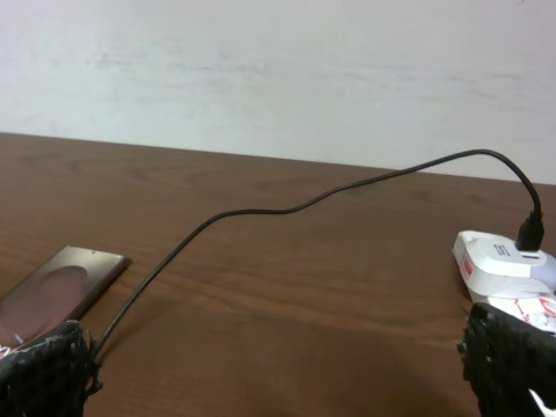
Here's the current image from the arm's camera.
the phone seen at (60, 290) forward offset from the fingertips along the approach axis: 19.8 centimeters.
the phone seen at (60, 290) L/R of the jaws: Left.
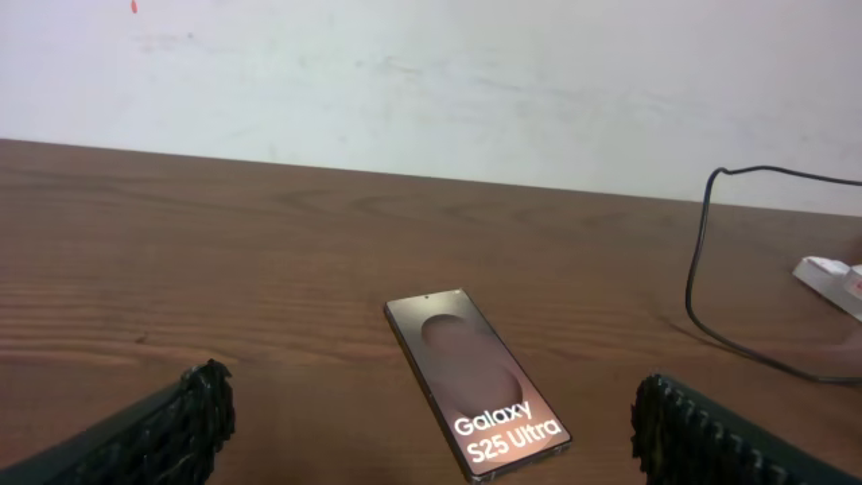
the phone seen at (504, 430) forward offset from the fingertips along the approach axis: 12.6 centimeters.
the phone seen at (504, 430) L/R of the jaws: Right.
